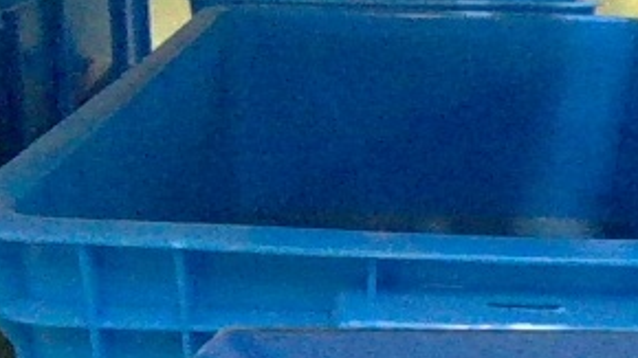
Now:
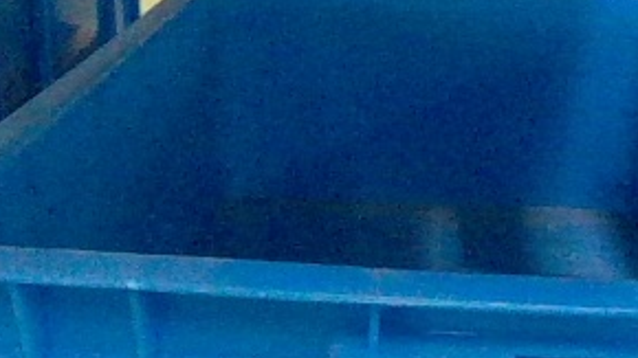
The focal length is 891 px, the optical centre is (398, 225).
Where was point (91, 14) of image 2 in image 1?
[105, 47]
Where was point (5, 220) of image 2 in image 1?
[60, 208]
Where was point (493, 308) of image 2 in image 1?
[467, 260]
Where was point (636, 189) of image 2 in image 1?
[618, 199]
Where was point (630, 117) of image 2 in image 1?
[610, 132]
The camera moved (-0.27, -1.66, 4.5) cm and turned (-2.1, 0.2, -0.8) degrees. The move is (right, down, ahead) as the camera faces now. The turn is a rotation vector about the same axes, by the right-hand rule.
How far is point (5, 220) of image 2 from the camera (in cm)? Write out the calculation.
In image 1: (60, 208)
Lens distortion: small
With the camera's turn undone = (60, 208) rotated by (2.1, -0.2, 0.8) degrees = (56, 170)
Disparity in x = 56 − 5 = 51 px
Pixels from centre = 56 − 398 = -342 px
Depth = (focal length × move right − pixels from centre × move ahead) / disparity = (891 × (-0.27) − (-342) × 4.5) / 51 = (-240.57 − (-1539)) / 51 = 1298.43 / 51 = 25.5 cm
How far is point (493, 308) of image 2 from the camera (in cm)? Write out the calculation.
In image 1: (467, 260)
Lens distortion: small
With the camera's turn undone = (467, 260) rotated by (2.1, -0.2, 0.8) degrees = (464, 228)
Disparity in y = 228 − 308 = -80 px
Pixels from centre = 228 − 225 = 3 px
Depth = (focal length × move down − pixels from centre × move ahead) / disparity = (891 × (-1.66) − 3 × 4.5) / (-80) = (-1479.06 − 13.5) / (-80) = -1492.56 / (-80) = 18.7 cm
